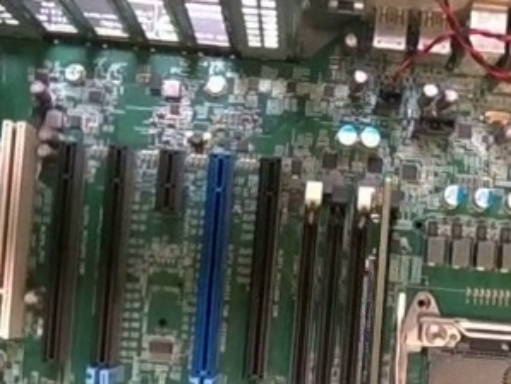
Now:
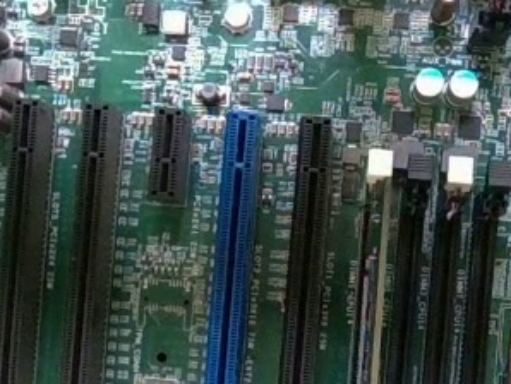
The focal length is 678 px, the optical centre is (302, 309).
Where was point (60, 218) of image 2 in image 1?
[89, 224]
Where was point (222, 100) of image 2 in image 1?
[205, 143]
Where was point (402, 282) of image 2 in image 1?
[329, 270]
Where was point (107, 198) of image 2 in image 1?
[125, 211]
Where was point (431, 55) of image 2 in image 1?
[349, 115]
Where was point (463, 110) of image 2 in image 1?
[371, 153]
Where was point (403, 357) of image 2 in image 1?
[330, 321]
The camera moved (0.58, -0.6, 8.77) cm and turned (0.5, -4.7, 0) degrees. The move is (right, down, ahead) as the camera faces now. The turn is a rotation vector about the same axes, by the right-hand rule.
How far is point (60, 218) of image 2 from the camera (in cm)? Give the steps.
In image 1: (89, 224)
Lens distortion: small
Corrected for the turn = (89, 224) rotated by (-0.5, 4.7, 0) degrees = (149, 232)
Parallax in x = 149 - 60 = 89 px
Pixels from centre = 149 - 302 = -153 px
Depth = (focal length * move right - pixels from centre * move ahead) / parallax = (678 * 0.58 - (-153) * 8.77) / 89 = (393.24 - (-1341.81)) / 89 = 1735.05 / 89 = 19.5 cm
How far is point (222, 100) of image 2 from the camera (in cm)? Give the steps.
In image 1: (205, 143)
Lens distortion: small
Corrected for the turn = (205, 143) rotated by (-0.5, 4.7, 0) degrees = (261, 151)
Parallax in y = 151 - 100 = 51 px
Pixels from centre = 151 - 309 = -158 px
Depth = (focal length * move down - pixels from centre * move ahead) / parallax = (678 * (-0.6) - (-158) * 8.77) / 51 = (-406.8 - (-1385.66)) / 51 = 978.86 / 51 = 19.2 cm
